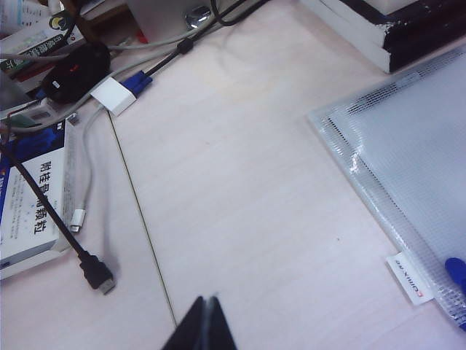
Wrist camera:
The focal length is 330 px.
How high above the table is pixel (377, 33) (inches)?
about 1.6 inches
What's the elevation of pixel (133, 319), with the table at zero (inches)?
about 0.0 inches
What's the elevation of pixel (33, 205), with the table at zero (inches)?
about 0.9 inches
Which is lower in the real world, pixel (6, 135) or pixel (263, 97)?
pixel (263, 97)
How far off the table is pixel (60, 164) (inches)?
about 0.9 inches
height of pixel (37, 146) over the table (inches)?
about 0.9 inches
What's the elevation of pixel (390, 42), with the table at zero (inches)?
about 1.3 inches
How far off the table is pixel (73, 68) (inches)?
about 1.5 inches
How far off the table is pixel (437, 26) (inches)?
about 1.1 inches
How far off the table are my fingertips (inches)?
about 7.6 inches
